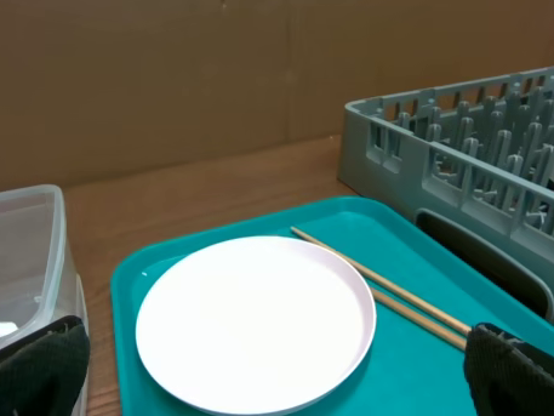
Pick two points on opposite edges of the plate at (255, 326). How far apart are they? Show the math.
True size ≈ 17.9 cm
Edges: (136, 325), (373, 325)
Apparent size = 373 − 136 = 237 px
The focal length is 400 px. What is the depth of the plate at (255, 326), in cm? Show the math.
Depth = focal length × true size / apparent size = 400 × 17.9 / 237 = 30.2 cm
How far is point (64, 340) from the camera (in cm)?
8.5
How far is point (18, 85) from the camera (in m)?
0.491
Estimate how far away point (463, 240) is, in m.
0.377
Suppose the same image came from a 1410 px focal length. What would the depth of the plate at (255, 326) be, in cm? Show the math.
Depth = focal length × true size / apparent size = 1410 × 17.9 / 237 = 106.5 cm
